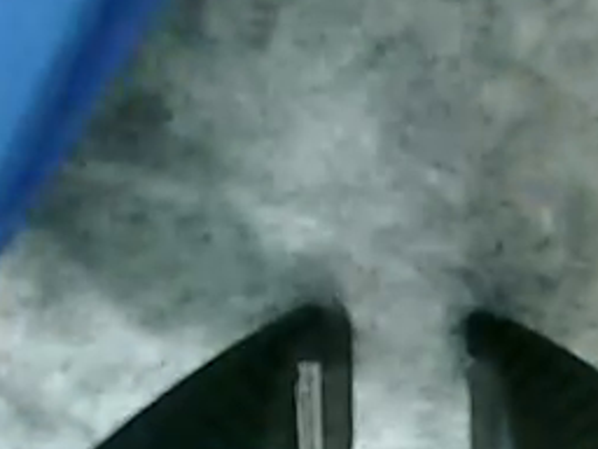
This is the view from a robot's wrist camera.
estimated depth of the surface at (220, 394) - 0.116m.
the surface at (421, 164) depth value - 0.132m.
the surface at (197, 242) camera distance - 0.141m.
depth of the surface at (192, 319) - 0.144m.
